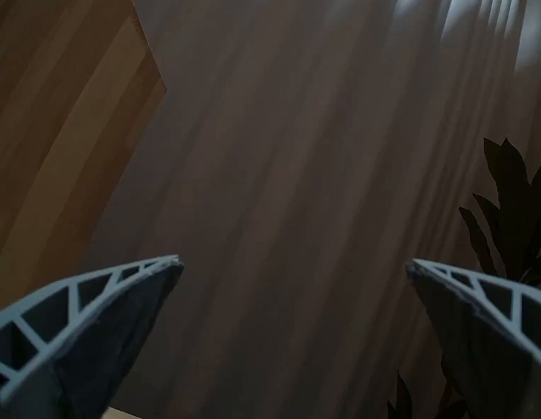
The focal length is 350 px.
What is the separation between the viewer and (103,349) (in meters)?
0.07

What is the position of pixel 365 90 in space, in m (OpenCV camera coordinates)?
(0.320, -0.400, 1.113)

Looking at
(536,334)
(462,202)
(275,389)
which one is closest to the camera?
(536,334)

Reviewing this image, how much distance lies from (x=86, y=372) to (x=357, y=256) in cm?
104.2

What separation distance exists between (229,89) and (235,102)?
48 mm

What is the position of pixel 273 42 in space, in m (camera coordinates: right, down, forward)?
(0.005, -0.530, 1.043)

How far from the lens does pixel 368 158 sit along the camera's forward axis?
1.08m

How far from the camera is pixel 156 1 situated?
39.61 inches

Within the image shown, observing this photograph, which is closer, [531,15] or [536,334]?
[536,334]

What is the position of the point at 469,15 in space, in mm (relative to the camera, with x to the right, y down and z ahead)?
(794, -763, 1188)

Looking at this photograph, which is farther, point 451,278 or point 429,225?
point 429,225

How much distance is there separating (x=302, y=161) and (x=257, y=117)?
19.4 cm

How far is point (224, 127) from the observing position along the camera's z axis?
1010 mm

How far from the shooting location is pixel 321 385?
3.337ft

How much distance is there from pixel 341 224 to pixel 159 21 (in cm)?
84.9

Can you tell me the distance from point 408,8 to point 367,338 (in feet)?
3.85

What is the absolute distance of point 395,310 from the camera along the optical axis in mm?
1073

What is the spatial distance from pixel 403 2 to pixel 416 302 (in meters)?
1.08

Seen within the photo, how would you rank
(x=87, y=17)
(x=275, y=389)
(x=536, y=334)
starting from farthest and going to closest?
(x=275, y=389) → (x=87, y=17) → (x=536, y=334)

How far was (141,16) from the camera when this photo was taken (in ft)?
3.25

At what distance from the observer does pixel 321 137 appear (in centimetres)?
105.6

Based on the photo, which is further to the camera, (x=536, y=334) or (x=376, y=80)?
(x=376, y=80)

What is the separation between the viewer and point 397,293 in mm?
1072
